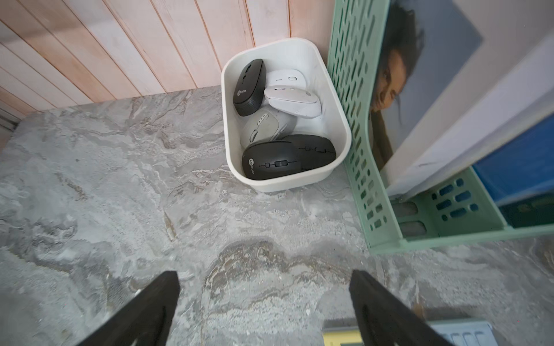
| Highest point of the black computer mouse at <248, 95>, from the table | 6 cm. |
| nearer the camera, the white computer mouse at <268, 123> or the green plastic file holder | The green plastic file holder. |
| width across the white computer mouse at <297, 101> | 5 cm. |
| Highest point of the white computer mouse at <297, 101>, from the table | 6 cm. |
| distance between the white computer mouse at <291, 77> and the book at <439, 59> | 27 cm. |
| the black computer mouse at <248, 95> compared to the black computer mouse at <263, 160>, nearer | The black computer mouse at <263, 160>. |
